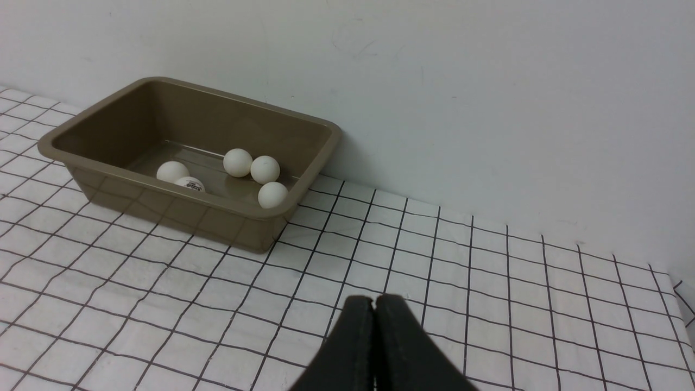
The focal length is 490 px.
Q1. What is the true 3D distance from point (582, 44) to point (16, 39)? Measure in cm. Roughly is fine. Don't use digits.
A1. eighty-two centimetres

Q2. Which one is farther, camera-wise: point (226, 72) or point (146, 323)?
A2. point (226, 72)

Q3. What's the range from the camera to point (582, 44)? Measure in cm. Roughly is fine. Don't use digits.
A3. fifty-four centimetres

